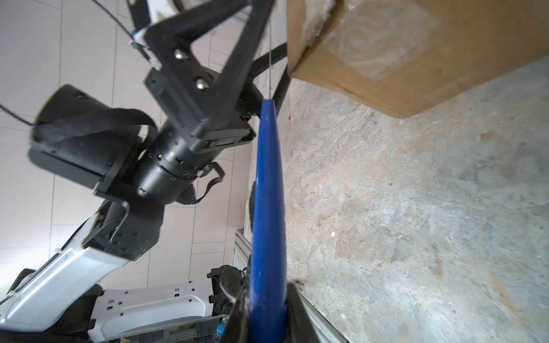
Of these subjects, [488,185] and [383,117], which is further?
[383,117]

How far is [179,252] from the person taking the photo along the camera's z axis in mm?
683

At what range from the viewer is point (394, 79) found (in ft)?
0.524

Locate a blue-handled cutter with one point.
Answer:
[267,193]

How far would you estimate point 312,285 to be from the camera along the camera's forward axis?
1.146 ft

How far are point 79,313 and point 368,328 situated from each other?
429 millimetres

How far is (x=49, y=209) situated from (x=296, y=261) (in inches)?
27.48

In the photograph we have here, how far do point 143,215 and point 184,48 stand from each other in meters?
0.161

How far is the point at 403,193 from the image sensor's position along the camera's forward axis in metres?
0.223

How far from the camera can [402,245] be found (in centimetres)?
21.9

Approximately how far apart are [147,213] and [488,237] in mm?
319

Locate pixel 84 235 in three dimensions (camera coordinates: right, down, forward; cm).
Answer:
(-20.3, 5.3, 21.8)

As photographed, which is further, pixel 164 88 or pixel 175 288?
pixel 175 288

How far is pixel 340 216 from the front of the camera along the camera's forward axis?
0.999ft

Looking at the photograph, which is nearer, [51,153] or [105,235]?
[51,153]

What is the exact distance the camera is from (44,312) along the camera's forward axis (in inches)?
9.99

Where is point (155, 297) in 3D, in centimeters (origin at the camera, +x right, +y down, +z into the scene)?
(-19.6, 19.0, 35.1)

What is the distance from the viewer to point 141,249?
0.232 meters
